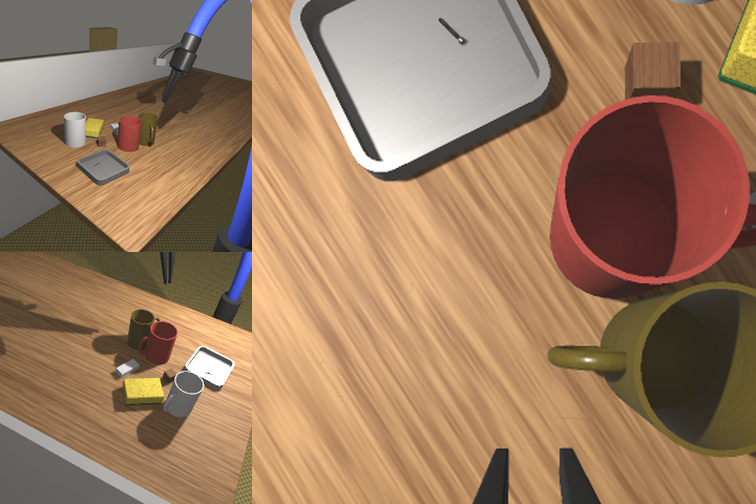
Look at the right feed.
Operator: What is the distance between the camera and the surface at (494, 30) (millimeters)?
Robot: Roughly 357 millimeters from the viewpoint.
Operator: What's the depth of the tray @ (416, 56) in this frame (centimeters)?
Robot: Maybe 36 centimeters.
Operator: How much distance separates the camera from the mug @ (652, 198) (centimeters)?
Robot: Depth: 33 centimeters.
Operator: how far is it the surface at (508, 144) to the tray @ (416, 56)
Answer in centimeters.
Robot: Straight line: 9 centimeters.
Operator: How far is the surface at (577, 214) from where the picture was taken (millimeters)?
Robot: 332 millimeters from the camera.
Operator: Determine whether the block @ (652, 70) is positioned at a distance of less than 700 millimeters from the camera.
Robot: yes
